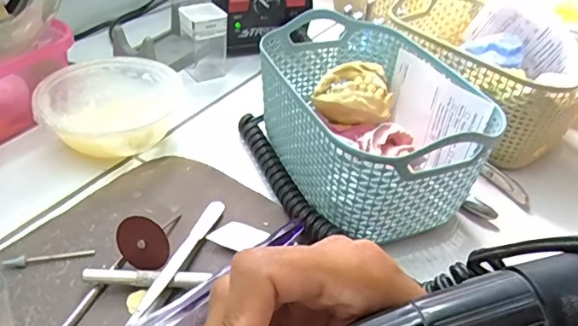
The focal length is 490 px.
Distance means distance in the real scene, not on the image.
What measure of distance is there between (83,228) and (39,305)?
57mm

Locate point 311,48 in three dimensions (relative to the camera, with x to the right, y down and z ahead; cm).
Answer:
(1.8, -9.1, 38.7)

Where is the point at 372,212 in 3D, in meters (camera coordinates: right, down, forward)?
(0.049, 0.029, 0.287)

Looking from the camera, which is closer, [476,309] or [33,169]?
[476,309]

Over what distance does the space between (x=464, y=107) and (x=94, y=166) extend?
0.262m

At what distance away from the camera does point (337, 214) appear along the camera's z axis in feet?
0.975

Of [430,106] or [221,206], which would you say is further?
[430,106]

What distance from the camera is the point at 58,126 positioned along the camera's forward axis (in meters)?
0.322

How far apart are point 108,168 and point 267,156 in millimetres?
116

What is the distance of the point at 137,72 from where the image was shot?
1.254 ft

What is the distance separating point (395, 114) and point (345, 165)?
0.140 meters

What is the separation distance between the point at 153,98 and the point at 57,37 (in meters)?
0.091

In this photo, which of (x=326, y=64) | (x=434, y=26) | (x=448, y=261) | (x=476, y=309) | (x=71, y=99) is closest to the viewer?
(x=476, y=309)

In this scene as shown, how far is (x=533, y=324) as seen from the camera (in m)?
0.157

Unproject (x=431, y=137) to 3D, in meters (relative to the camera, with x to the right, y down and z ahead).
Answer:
(0.105, -0.018, 0.356)

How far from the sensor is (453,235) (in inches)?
13.13

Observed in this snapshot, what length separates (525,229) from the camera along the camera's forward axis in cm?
35.1

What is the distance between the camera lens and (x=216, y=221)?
313 millimetres

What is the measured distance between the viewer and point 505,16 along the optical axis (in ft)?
1.403

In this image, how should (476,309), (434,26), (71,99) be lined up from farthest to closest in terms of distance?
(434,26)
(71,99)
(476,309)

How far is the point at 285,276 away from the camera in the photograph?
0.533 ft

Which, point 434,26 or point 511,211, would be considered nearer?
point 511,211

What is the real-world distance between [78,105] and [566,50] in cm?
38.7
